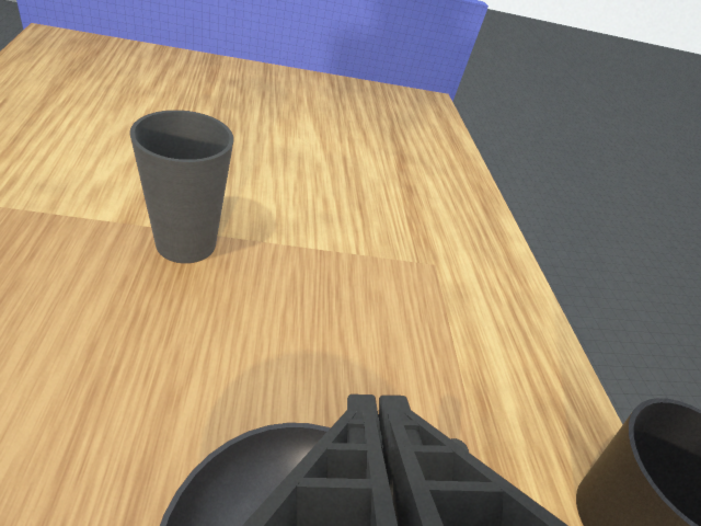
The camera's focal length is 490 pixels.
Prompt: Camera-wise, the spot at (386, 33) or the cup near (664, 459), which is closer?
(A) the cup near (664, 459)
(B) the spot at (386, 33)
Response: A

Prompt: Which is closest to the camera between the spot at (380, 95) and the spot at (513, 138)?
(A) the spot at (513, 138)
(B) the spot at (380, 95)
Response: B

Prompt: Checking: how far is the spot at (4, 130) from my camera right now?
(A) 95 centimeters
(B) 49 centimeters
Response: B

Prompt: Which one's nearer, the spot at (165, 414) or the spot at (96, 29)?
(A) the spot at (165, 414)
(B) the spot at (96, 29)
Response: A

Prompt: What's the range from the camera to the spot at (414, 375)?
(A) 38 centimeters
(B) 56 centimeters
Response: A

